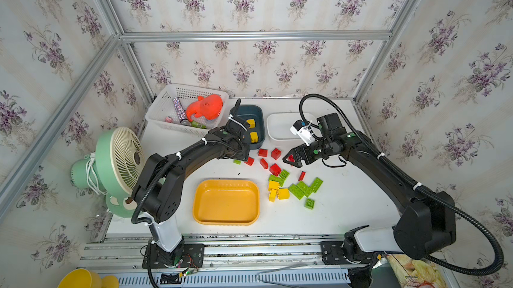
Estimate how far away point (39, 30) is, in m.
0.611
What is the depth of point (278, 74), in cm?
119.5
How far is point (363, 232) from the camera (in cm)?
62.1
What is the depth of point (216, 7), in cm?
94.9
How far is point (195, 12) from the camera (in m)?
0.961
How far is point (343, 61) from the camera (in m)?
1.130
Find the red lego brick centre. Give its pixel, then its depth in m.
(275, 169), 0.937 m
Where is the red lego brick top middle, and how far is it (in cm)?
(276, 153), 97.6 cm
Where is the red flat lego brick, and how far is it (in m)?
(262, 162), 0.958 m
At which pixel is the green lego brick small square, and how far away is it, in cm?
(284, 174), 92.6 cm
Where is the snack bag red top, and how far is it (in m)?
(423, 275), 0.665 m
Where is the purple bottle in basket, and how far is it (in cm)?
(181, 111), 111.2 cm
